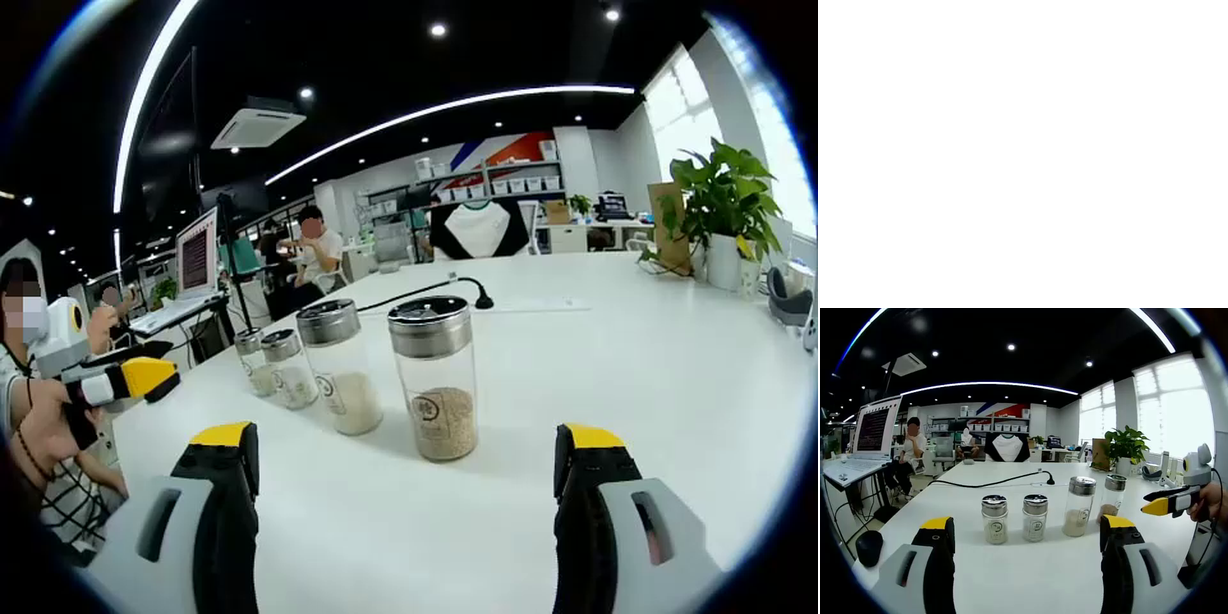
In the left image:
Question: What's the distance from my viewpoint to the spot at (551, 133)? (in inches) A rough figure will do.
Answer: Roughly 148in from the viewpoint.

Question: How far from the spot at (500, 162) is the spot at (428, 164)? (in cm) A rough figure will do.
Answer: My estimate is 142cm.

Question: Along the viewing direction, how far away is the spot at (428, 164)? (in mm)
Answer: It's roughly 4834mm from the lens.

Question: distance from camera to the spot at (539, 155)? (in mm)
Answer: 4015mm from the camera.

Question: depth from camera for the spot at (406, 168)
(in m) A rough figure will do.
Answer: About 5.28m from the camera.

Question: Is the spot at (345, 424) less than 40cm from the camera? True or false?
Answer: true

